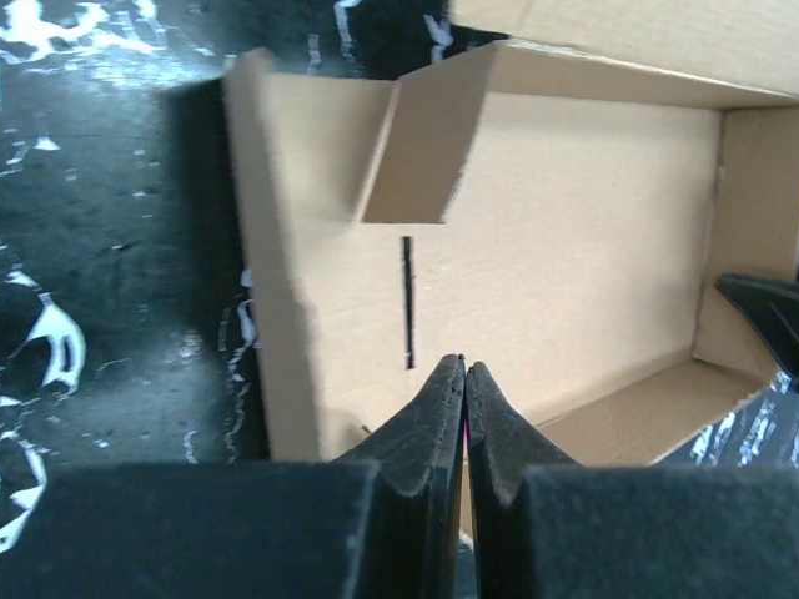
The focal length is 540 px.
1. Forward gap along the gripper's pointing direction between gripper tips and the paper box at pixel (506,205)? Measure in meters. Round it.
0.12 m.
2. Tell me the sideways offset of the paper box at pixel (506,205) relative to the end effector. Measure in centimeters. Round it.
2 cm to the right.
